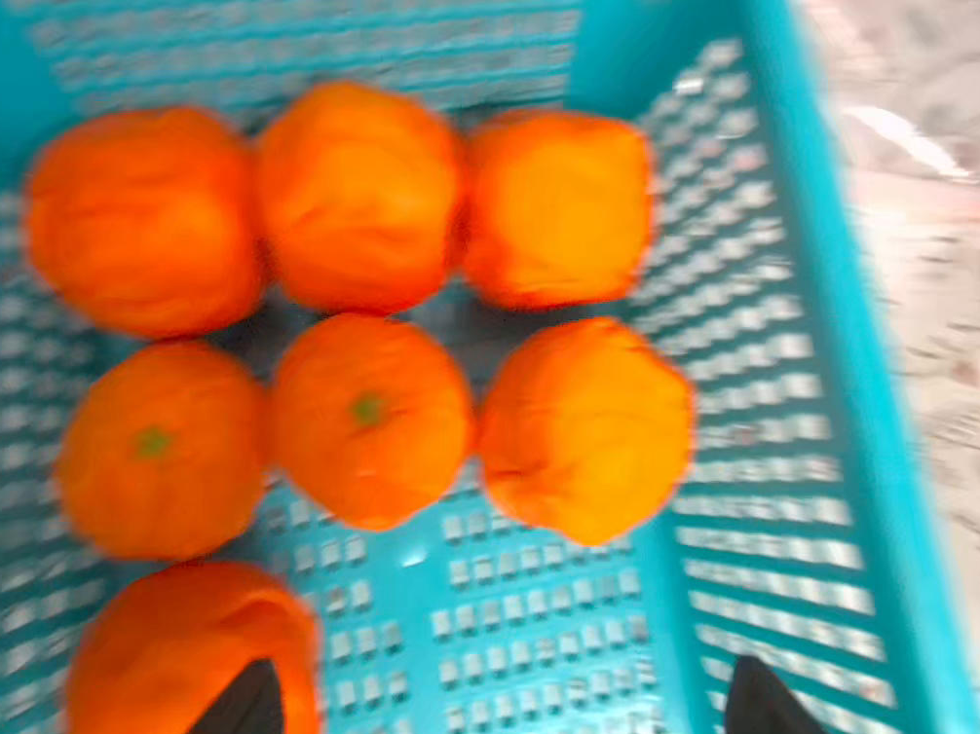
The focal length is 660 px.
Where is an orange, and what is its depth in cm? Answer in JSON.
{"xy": [374, 406], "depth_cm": 19.8}
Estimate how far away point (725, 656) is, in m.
0.226
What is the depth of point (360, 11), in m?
0.199
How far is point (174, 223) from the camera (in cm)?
18.8
